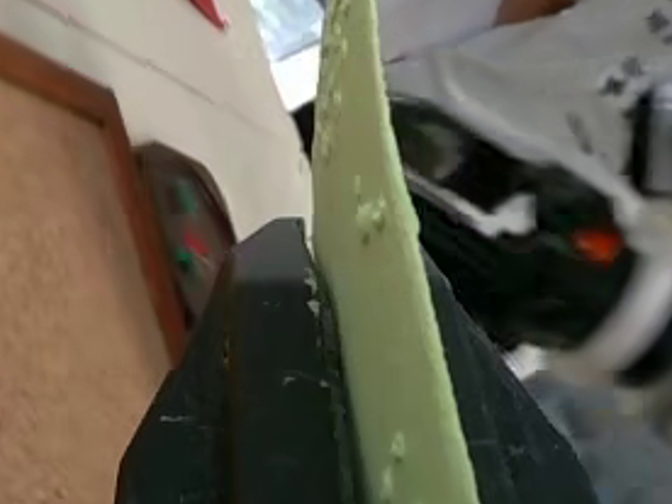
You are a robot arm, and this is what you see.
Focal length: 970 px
1. i need the depth for the point at (188,444)
[cm]
It's about 6.7 centimeters away.
2. Distance of the point at (59,108) from the lens? [cm]
Approximately 31.7 centimeters.
3. distance from camera to the point at (651,69)? [cm]
Looks like 95.6 centimeters.
4. which one is more distant the point at (147,196) or the point at (512,497)
I think the point at (147,196).
5. Determine whether the point at (273,451) is located at a distance greater than 20 centimeters from the camera.
no
6. The point at (188,444) from the point at (512,497), distance? [cm]
I'd say 2.2 centimeters.
